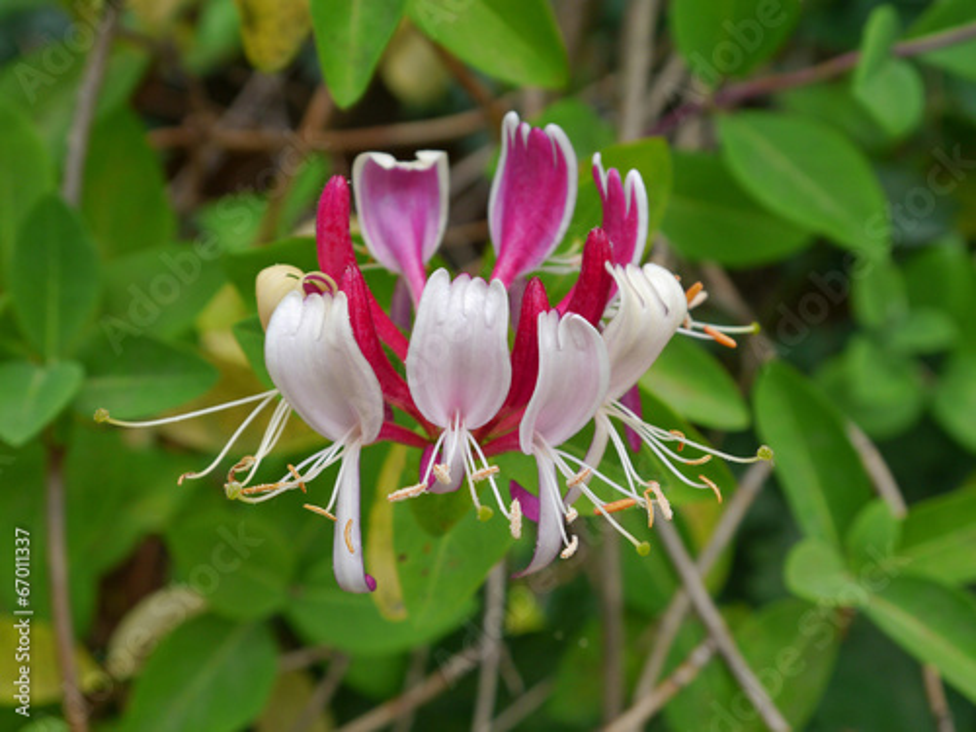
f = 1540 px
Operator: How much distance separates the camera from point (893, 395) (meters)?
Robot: 0.24m
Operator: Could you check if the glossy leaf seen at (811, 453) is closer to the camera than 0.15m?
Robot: Nope
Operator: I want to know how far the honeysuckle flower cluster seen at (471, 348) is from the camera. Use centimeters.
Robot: 14cm
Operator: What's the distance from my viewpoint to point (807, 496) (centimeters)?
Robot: 20cm
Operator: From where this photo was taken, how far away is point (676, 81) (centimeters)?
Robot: 25cm
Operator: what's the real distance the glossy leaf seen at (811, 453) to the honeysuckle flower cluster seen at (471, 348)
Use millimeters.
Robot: 76mm
